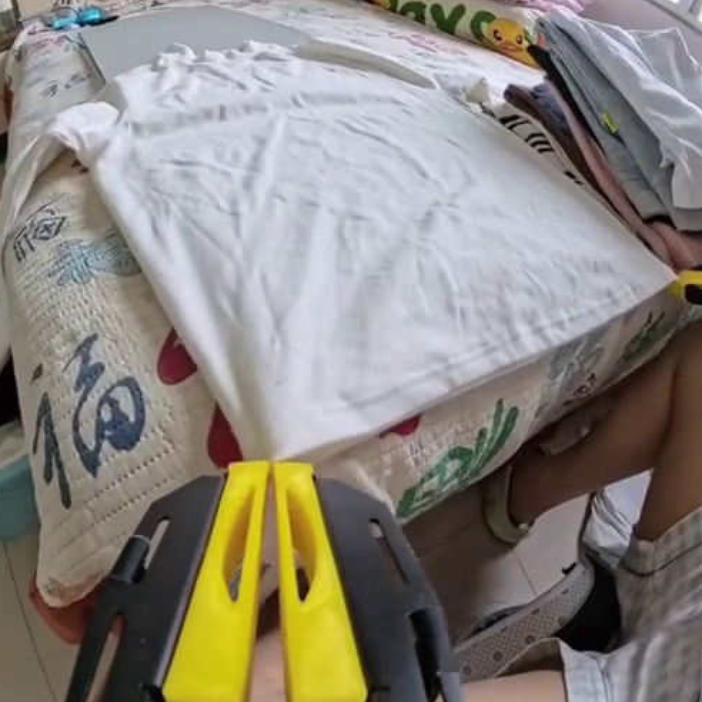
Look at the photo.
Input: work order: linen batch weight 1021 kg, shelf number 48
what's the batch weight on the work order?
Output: 1021 kg
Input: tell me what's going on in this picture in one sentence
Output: a black and yellow gripper is at the corner of a white garment spread out on a bed, with a pile of folded clothes beside it and someone's legs nearby.
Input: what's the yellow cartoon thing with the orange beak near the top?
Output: it's a cartoon duck.
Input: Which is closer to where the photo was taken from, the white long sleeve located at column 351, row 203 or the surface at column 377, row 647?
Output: the surface at column 377, row 647
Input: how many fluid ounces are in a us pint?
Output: there are 16 us fluid ounces in a us pint.
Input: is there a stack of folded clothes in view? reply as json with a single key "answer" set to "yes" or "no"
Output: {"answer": "yes"}
